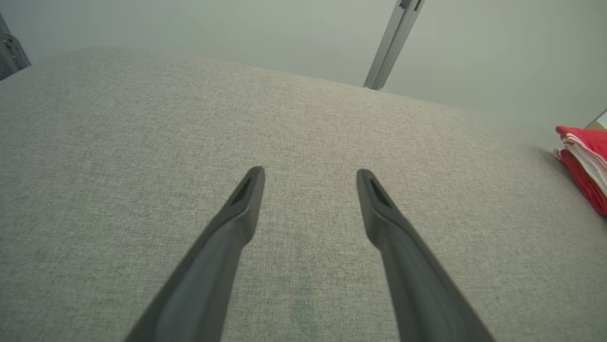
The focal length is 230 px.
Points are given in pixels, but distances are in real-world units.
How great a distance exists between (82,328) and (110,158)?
115 millimetres

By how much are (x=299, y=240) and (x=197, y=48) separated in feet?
1.822

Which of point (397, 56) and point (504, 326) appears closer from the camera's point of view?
point (504, 326)

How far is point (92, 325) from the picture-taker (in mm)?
109

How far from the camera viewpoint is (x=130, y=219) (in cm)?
14.6

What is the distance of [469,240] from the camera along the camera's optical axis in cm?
19.3

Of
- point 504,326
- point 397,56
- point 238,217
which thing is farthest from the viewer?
point 397,56

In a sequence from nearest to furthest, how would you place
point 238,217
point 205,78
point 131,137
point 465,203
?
point 238,217 < point 131,137 < point 465,203 < point 205,78

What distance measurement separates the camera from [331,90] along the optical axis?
341mm

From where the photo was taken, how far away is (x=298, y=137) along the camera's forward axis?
0.237 meters

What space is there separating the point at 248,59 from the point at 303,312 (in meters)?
0.586

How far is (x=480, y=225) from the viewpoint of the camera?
0.680 feet

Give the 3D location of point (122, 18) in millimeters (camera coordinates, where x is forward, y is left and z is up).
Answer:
(463, 379, 309)

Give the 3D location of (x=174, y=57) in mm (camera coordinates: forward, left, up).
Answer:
(314, 177, 149)

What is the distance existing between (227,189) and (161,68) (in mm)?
212

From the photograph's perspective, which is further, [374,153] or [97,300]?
[374,153]

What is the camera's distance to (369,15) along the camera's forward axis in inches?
22.06

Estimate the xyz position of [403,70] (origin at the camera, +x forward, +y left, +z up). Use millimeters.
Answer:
(678, -293, 279)

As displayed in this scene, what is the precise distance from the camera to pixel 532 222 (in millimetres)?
226

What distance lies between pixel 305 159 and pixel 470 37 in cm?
68.8

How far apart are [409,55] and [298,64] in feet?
1.025

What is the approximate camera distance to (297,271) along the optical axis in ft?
0.488

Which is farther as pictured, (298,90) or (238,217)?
(298,90)
